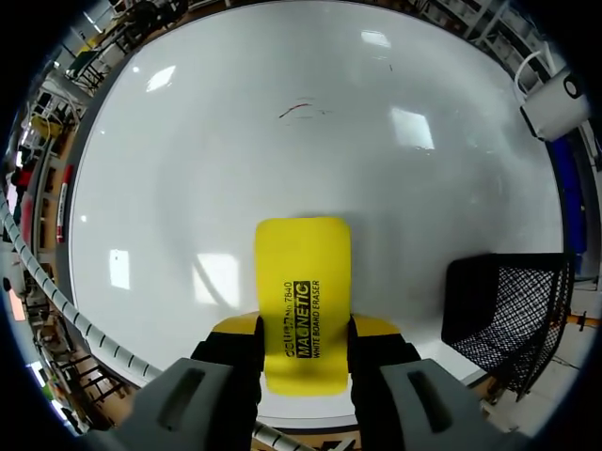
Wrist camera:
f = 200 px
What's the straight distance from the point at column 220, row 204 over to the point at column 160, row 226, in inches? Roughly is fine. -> The Euclidean distance from the point at column 220, row 204 to the point at column 160, row 226 measures 2 in.
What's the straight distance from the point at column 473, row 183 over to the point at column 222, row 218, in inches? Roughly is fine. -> The Euclidean distance from the point at column 473, row 183 to the point at column 222, row 218 measures 9 in.
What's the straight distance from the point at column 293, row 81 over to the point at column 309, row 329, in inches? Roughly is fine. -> The Euclidean distance from the point at column 293, row 81 to the point at column 309, row 329 measures 7 in.
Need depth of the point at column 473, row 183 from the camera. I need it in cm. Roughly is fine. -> The point at column 473, row 183 lies at roughly 13 cm from the camera.
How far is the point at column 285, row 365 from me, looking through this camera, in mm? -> The distance from the camera to the point at column 285, row 365 is 88 mm.
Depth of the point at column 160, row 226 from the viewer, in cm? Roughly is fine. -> The point at column 160, row 226 sits 13 cm from the camera.
